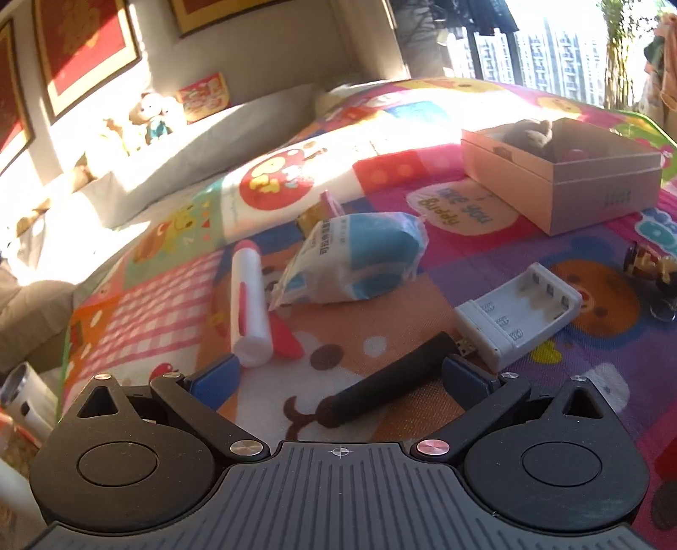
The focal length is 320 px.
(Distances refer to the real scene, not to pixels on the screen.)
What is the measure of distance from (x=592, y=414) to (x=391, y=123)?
1.572ft

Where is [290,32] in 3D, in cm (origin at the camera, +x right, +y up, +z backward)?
(-24.1, 122.8, -120.8)

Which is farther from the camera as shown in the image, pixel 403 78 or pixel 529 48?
pixel 529 48

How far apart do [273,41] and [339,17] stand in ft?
1.135

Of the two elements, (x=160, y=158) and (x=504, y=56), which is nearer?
(x=160, y=158)

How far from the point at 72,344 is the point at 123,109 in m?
1.541

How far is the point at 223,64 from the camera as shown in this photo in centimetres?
123.7

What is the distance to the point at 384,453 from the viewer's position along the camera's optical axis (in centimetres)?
5.9

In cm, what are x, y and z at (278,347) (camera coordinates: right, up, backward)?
(-4.2, -4.7, -21.3)

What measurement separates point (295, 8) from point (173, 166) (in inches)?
39.47

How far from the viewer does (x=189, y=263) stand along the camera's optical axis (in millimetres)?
396

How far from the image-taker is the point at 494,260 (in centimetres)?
23.6

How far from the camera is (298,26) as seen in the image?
3.928 ft

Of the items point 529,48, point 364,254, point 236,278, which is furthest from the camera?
point 529,48

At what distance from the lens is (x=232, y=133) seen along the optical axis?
1246 mm

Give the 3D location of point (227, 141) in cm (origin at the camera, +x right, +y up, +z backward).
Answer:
(-49.6, 61.4, -125.2)

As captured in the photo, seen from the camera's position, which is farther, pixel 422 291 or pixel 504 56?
pixel 504 56

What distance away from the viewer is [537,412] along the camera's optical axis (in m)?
0.079

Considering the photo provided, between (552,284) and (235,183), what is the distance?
446mm

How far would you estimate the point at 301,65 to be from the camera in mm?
1304

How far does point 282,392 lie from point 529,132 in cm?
38.8

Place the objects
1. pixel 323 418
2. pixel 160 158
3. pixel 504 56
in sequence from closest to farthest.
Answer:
pixel 323 418
pixel 160 158
pixel 504 56

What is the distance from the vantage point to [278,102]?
4.050ft
